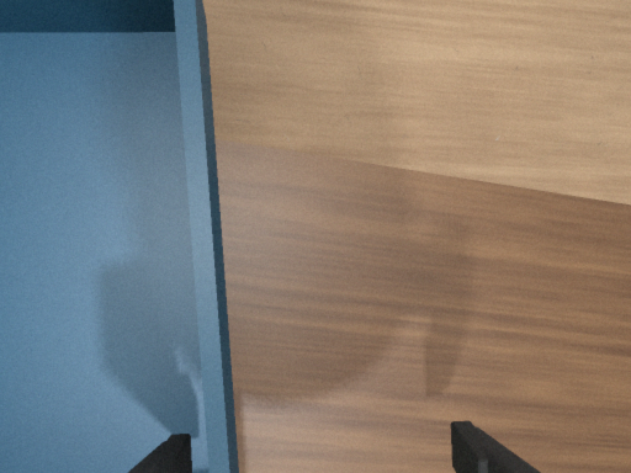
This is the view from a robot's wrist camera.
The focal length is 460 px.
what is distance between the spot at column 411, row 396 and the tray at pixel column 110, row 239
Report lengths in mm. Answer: 118 mm
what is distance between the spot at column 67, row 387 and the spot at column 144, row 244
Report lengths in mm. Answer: 52 mm
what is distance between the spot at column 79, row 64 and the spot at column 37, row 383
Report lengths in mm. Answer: 102 mm
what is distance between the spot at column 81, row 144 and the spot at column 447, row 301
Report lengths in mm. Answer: 136 mm
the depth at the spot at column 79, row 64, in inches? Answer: 5.6 in
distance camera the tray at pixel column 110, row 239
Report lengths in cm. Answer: 14.7 cm
